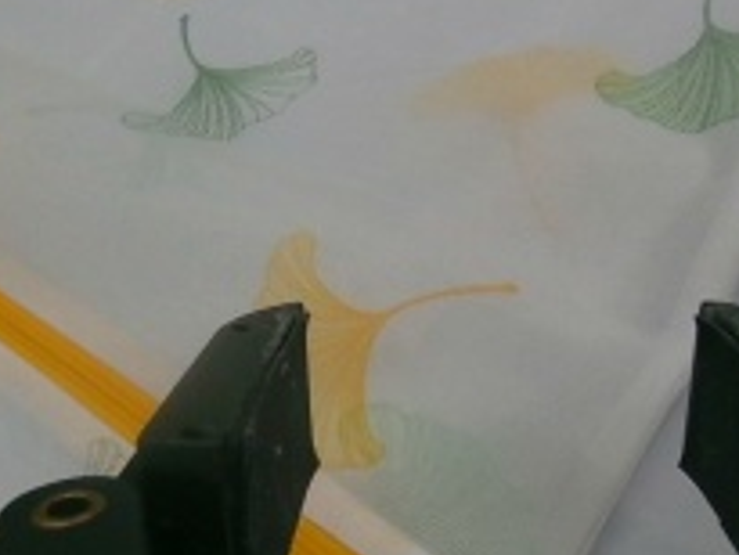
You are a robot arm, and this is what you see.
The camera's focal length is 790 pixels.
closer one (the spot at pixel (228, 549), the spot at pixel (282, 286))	The spot at pixel (228, 549).
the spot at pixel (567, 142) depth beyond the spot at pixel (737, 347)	10.8 cm.
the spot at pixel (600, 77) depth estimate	20.0 cm.
